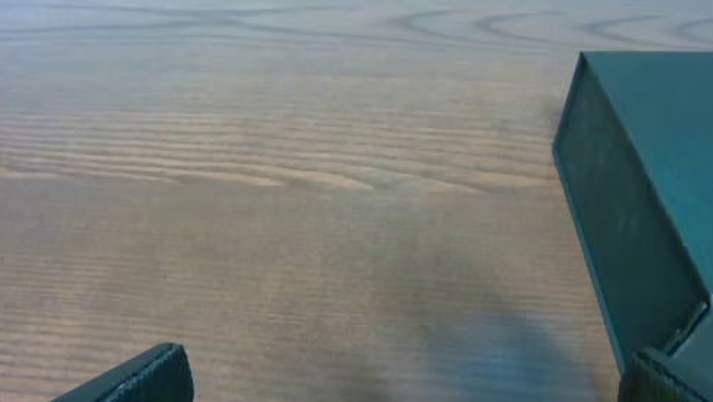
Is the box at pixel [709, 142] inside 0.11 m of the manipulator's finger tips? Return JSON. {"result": false}
